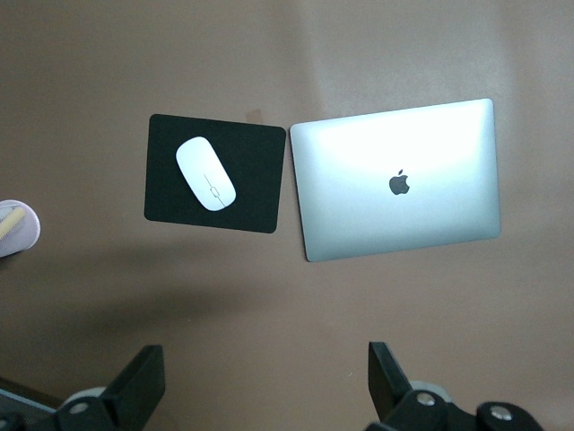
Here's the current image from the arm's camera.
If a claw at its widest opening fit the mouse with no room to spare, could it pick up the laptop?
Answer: No.
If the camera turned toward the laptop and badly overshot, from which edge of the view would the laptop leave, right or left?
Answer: Left.
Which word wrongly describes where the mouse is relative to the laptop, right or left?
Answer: Right.
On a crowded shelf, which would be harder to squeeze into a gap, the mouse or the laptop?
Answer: The laptop.
